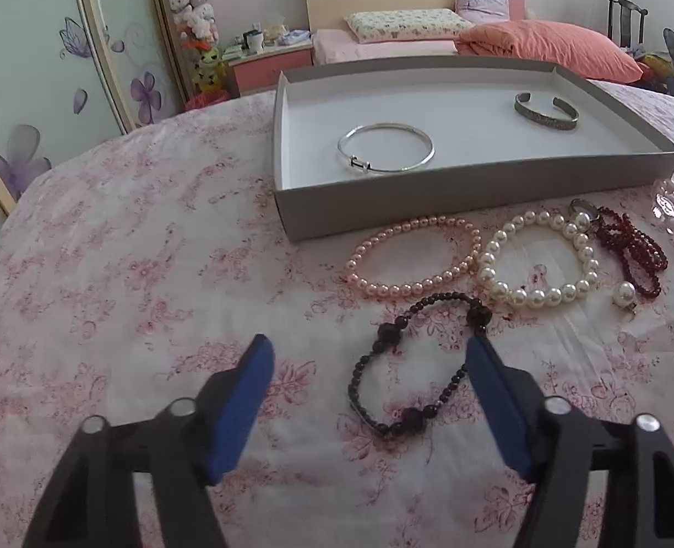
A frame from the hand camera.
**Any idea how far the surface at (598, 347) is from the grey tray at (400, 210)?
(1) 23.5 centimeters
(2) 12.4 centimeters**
(2)

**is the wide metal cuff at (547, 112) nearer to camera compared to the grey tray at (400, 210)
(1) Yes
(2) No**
(2)

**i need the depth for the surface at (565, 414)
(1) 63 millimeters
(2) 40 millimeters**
(1)

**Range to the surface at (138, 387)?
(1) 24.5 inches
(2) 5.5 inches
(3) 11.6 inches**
(2)

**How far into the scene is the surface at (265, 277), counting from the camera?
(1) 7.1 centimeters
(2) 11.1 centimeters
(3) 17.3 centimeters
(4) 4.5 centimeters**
(3)

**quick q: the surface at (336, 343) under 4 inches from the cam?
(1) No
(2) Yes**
(1)

